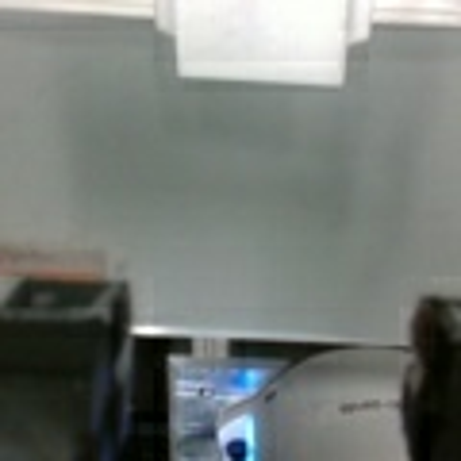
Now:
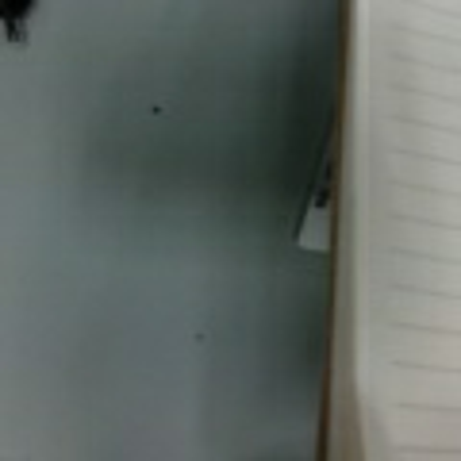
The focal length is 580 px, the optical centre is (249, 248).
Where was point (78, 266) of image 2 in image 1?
out of view
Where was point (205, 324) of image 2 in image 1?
out of view
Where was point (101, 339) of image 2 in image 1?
out of view
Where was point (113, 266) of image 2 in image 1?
out of view
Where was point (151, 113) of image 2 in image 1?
out of view
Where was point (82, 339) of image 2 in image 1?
out of view
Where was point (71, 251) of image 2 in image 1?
out of view
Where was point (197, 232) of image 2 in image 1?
out of view
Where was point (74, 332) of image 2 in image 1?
out of view
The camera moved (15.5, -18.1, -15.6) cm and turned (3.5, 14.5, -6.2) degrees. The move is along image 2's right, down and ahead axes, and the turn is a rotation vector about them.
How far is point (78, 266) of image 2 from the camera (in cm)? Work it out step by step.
Match in image 1: out of view, so can't triangulate
Depth ≈ 28.7 cm
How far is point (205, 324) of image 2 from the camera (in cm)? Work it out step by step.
Match in image 1: out of view, so can't triangulate
Depth ≈ 31.1 cm
